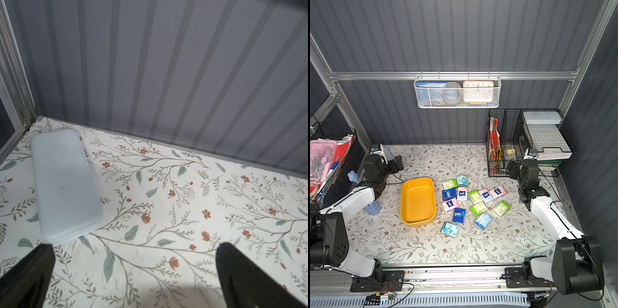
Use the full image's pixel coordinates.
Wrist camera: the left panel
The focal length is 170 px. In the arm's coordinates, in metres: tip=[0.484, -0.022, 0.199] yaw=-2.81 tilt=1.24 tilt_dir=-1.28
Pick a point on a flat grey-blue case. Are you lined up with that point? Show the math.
Flat grey-blue case: at (65, 186)
Spot straight below the gripper: (114, 297)
Offset right in the picture ≈ -0.089 m
Offset up in the picture ≈ 0.126 m
Picture right, in the arm's axes = (cos(yaw), sin(yaw)) = (cos(-2.81), sin(-2.81)) = (-0.946, -0.326)
Picture up, in the arm's axes = (-sin(yaw), cos(yaw)) = (0.326, -0.946)
Move = offset right * picture right + offset up * picture up = -0.089 * (-0.946, -0.326) + 0.126 * (0.326, -0.946) = (0.125, -0.090) m
Target = tip + move = (0.484, -0.022) + (0.125, -0.090) = (0.609, -0.112) m
Distance to move = sqrt(0.125^2 + (-0.090)^2) = 0.154 m
Lined up (within 0.02 m)? 0.154 >= 0.02, so no
